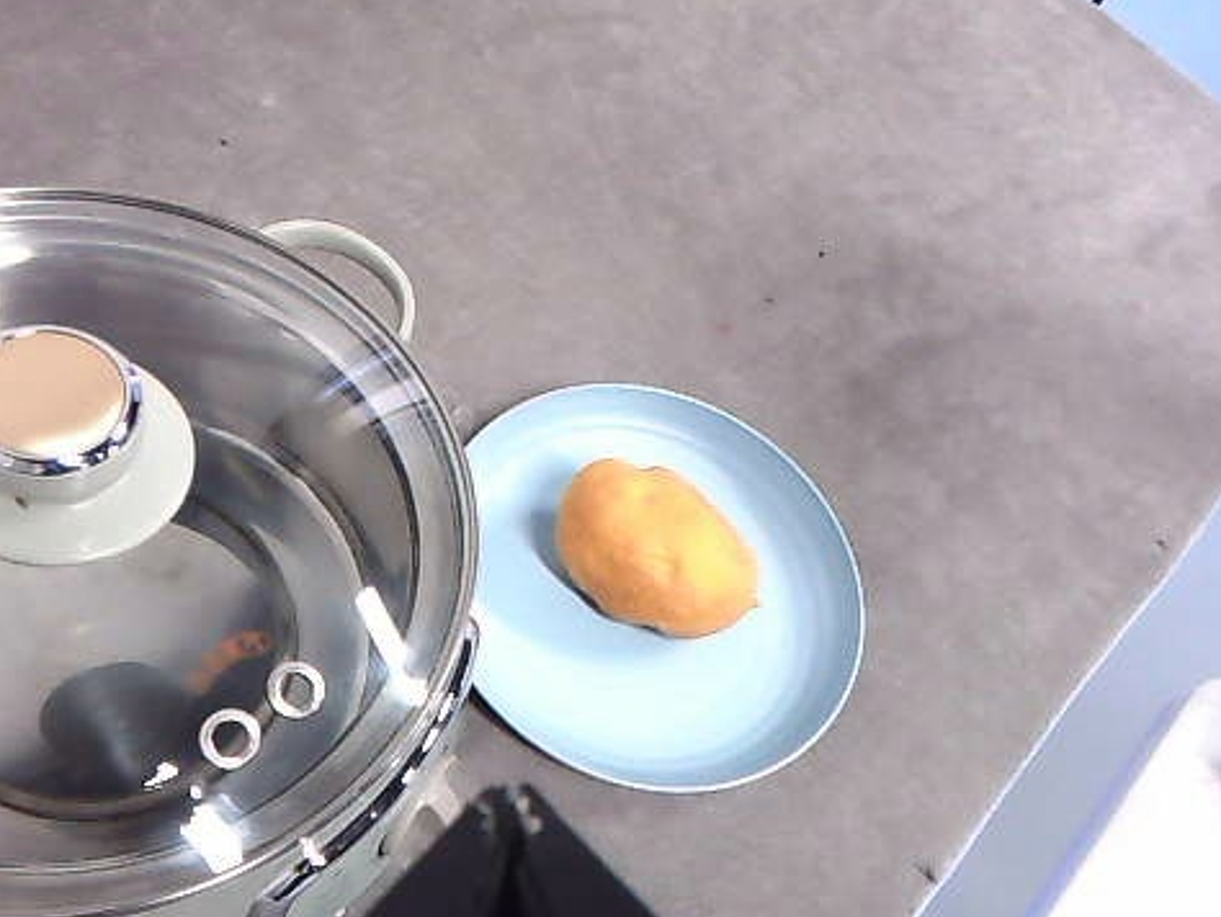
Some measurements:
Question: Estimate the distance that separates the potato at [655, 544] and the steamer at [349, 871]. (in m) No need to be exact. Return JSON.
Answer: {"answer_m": 0.20}

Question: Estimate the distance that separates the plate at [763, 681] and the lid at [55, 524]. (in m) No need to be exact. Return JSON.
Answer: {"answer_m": 0.32}

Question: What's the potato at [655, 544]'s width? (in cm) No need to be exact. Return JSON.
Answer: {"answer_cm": 9}

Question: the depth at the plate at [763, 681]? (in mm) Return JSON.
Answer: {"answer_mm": 523}

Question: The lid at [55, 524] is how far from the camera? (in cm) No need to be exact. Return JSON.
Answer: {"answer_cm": 31}

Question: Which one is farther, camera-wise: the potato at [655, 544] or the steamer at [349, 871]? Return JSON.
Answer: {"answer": "potato"}

